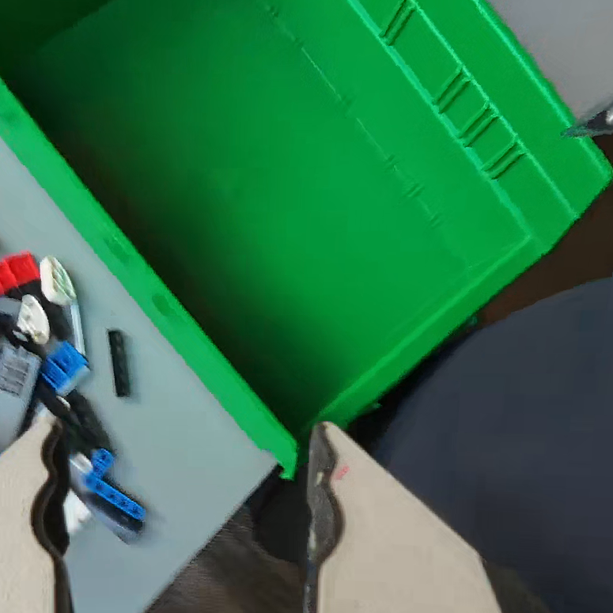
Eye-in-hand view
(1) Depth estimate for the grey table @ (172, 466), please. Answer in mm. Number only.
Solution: 361
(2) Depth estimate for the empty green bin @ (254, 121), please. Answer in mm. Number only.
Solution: 441
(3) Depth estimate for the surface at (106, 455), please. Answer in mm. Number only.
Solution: 343
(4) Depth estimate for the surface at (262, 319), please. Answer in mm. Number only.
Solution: 404
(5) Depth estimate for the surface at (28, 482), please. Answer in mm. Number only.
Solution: 98
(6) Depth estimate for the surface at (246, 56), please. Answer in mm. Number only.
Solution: 452
